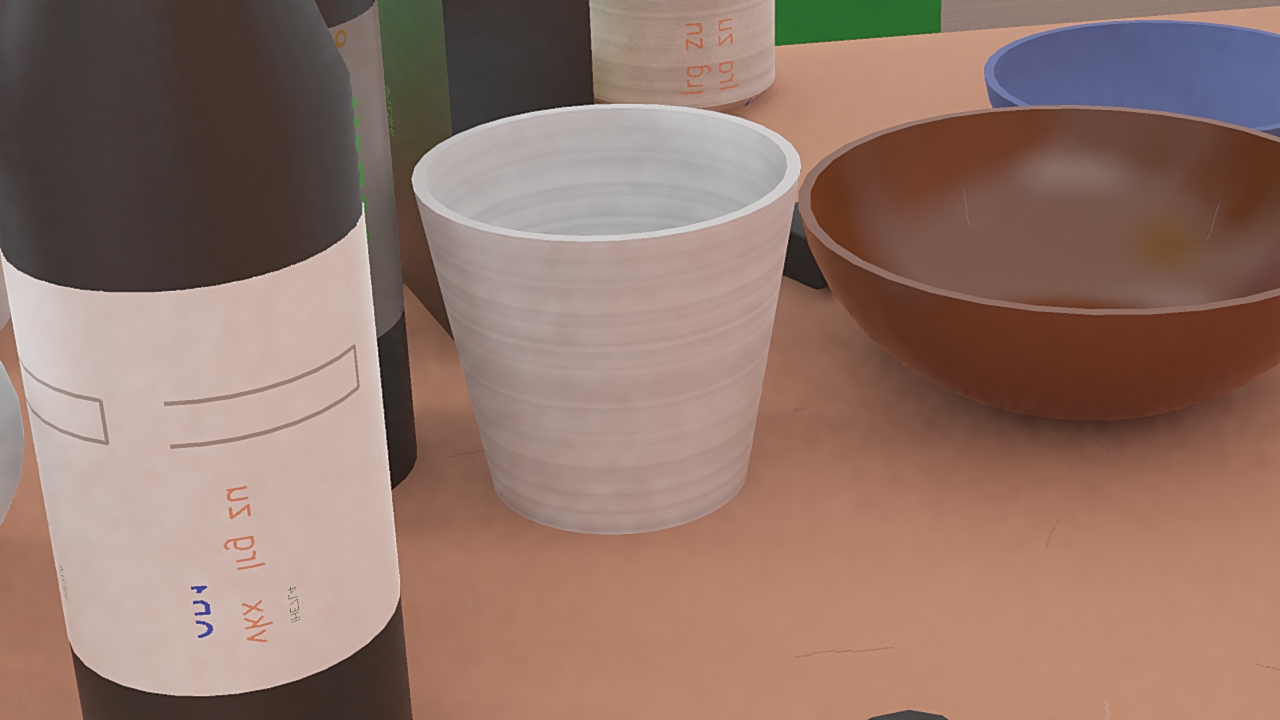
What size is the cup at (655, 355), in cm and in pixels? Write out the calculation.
Physical size ≈ 10.5 cm
Opposite edges: (588, 105), (699, 517)
Size in the image = √((699 − 588)² + (517 − 105)²) = 427 px
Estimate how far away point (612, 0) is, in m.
0.731
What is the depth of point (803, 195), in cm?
55.1
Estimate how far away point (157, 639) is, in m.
0.365
